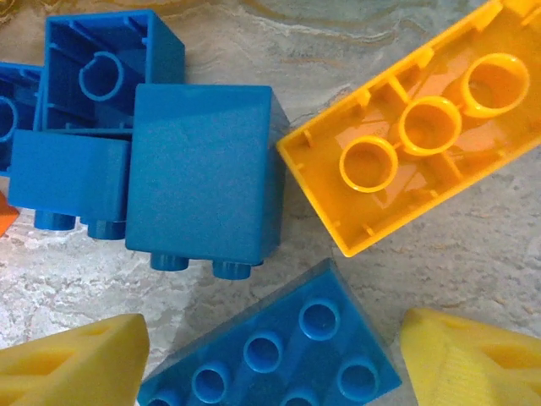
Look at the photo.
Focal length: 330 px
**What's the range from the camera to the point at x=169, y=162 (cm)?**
Roughly 7.3 centimetres.

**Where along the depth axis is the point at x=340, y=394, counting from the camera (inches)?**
Roughly 3.0 inches.

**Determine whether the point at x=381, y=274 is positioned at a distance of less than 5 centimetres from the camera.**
No.

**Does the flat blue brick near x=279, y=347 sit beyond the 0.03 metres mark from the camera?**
Yes.

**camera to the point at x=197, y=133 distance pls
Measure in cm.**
Roughly 7.2 centimetres.

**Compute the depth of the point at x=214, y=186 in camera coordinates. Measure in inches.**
Roughly 2.8 inches.

